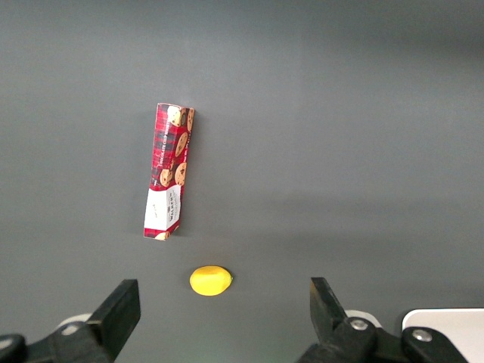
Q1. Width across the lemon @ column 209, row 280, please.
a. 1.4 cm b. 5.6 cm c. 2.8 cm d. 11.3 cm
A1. b. 5.6 cm

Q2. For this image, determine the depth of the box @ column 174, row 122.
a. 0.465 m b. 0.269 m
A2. a. 0.465 m

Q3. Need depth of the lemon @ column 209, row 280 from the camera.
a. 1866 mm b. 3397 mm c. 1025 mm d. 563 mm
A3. d. 563 mm

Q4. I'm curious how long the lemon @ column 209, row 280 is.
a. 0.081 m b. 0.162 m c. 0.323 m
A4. a. 0.081 m

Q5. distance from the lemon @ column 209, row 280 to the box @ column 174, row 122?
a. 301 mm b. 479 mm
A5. a. 301 mm

